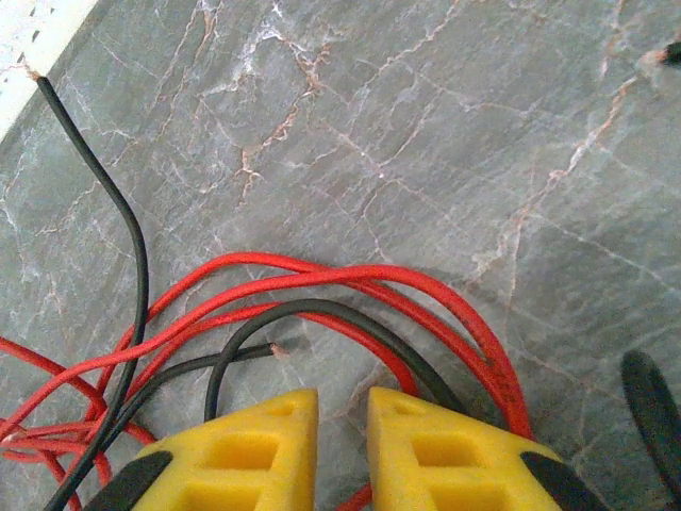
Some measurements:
Operator: Find the distance between pixel (x=651, y=88) and the camera. I need it in cm.
Robot: 7.4 centimeters
Operator: Where along the depth axis is pixel (x=265, y=312), counting from the camera, in cm?
Robot: 10.5 centimeters
Operator: Does pixel (x=138, y=55) appear deeper in the image than pixel (x=229, y=92)? Yes or no?
Robot: yes
Operator: Depth reading at pixel (x=530, y=220), in cm?
Robot: 8.3 centimeters
Operator: Measure pixel (x=530, y=220) to pixel (x=138, y=55), straight line. I need it in cm.
Robot: 14.3 centimeters
Operator: Pixel (x=1, y=244) or pixel (x=70, y=133), which one's closer?
Robot: pixel (x=70, y=133)
Operator: What's the spatial distance between pixel (x=651, y=88) and pixel (x=1, y=244), in cm?
Robot: 24.4 centimeters
